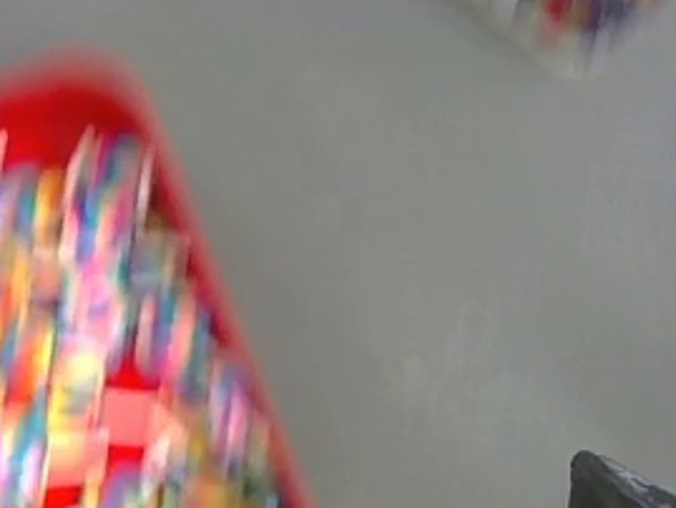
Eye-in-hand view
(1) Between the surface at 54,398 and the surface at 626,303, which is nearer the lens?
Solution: surface at 54,398
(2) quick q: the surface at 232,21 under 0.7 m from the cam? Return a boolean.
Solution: True
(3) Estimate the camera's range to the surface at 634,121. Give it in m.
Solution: 0.374
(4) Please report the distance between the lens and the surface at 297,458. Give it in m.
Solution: 0.328
